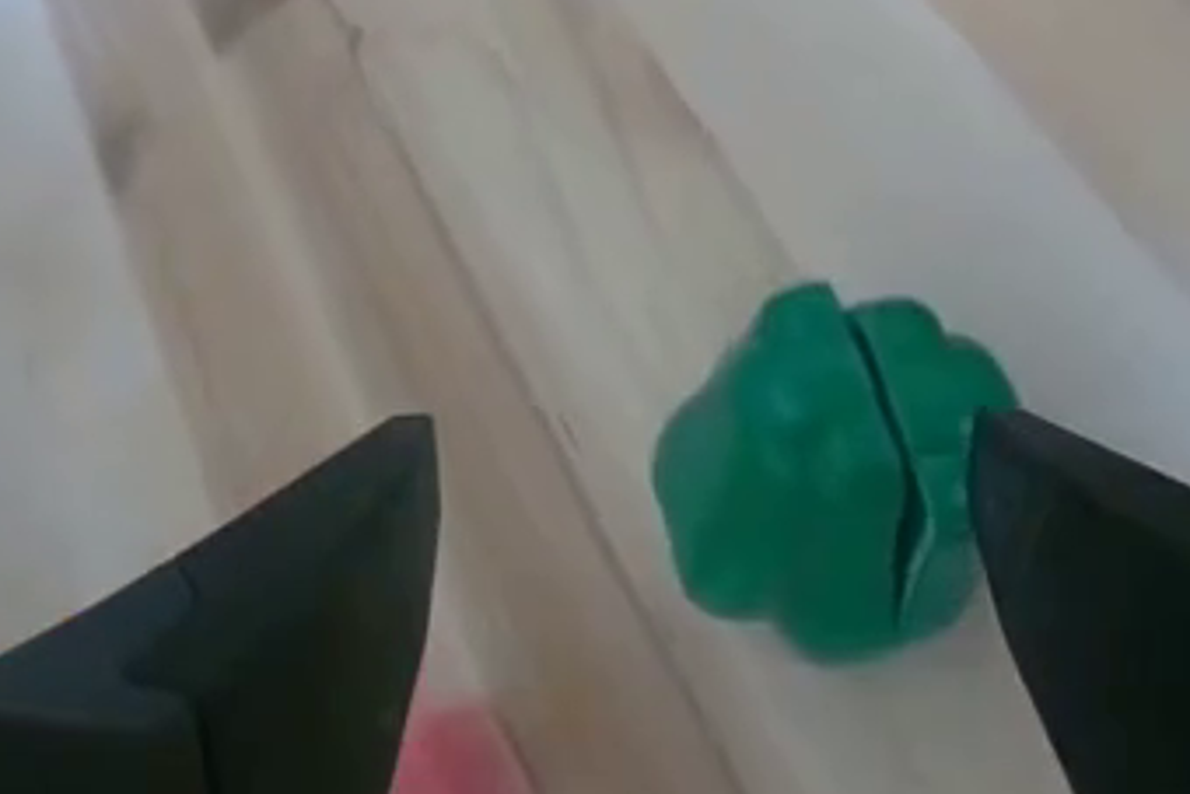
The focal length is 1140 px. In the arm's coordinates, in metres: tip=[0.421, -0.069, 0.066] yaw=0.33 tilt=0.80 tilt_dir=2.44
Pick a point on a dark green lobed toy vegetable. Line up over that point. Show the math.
Dark green lobed toy vegetable: at (838, 473)
Where the gripper would land: (798, 481)
Error right in the image ≈ 0.004 m
Error up in the image ≈ 0.001 m
Image right, in the arm's axes = (cos(yaw), sin(yaw)) = (cos(0.33), sin(0.33)) = (0.946, 0.324)
Image up, in the arm's axes = (-sin(yaw), cos(yaw)) = (-0.324, 0.946)
Move = error right * image right + error up * image up = 0.004 * (0.946, 0.324) + 0.001 * (-0.324, 0.946) = (0.003, 0.002) m
Goal = tip + move = (0.421, -0.069) + (0.003, 0.002) = (0.424, -0.067) m
Distance to move = sqrt(0.003^2 + 0.002^2) = 0.004 m
Lined up to begin with (within 0.02 m)? 0.004 < 0.02, so yes
